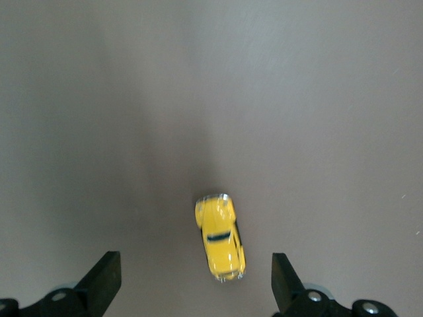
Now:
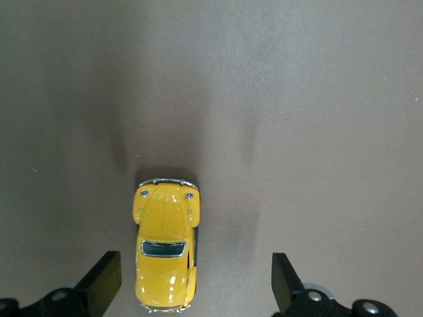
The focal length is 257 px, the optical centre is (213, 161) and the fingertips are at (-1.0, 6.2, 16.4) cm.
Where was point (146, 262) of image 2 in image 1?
[211, 248]
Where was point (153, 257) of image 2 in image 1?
[214, 245]
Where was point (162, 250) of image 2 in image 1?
[218, 239]
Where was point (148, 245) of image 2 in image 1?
[210, 238]
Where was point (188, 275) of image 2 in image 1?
[237, 250]
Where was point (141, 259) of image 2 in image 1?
[207, 247]
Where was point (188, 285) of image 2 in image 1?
[240, 257]
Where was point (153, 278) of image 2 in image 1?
[218, 257]
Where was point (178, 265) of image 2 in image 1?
[229, 245]
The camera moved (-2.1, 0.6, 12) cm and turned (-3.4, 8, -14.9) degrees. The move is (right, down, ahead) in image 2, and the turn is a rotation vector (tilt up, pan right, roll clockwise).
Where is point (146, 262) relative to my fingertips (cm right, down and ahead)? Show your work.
In image 1: (211, 248)
Lens distortion: small
With the camera's turn undone = (211, 248) rotated by (3.4, -8, 14.9) degrees = (155, 225)
Disparity in y = 225 - 262 = -37 px
Pixels from centre = 225 - 161 = 64 px
Depth = (focal length * move down - pixels from centre * move ahead) / disparity = (257 * 0.6 - 64 * 12) / (-37) = (154.2 - 768) / (-37) = -613.8 / (-37) = 16.6 cm
Right of the camera = (x - centre x) * depth / focal length = (146 - 213) * 16.6 / 257 = -4.3 cm
Down from the camera = (y - centre y) * depth / focal length = (262 - 161) * 16.6 / 257 = 6.5 cm
From the fingertips = (right, down, depth) - fingertips = (-4.3, 6.5, 16.6) - (-1.0, 6.2, 16.4) = (-3.3, 0.3, 0.2) cm
Between the fingers? maybe
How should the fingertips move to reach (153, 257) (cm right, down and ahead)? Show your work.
In image 1: (214, 245)
Lens distortion: small
With the camera's turn undone = (214, 245) rotated by (3.4, -8, 14.9) degrees = (159, 222)
Disparity in y = 222 - 257 = -35 px
Pixels from centre = 222 - 161 = 61 px
Depth = (focal length * move down - pixels from centre * move ahead) / disparity = (257 * 0.6 - 61 * 12) / (-35) = (154.2 - 732) / (-35) = -577.8 / (-35) = 16.5 cm
Right of the camera = (x - centre x) * depth / focal length = (153 - 213) * 16.5 / 257 = -3.9 cm
Down from the camera = (y - centre y) * depth / focal length = (257 - 161) * 16.5 / 257 = 6.2 cm
From the fingertips = (right, down, depth) - fingertips = (-3.9, 6.2, 16.5) - (-1.0, 6.2, 16.4) = (-2.9, 0.0, 0.1) cm
Between the fingers? maybe
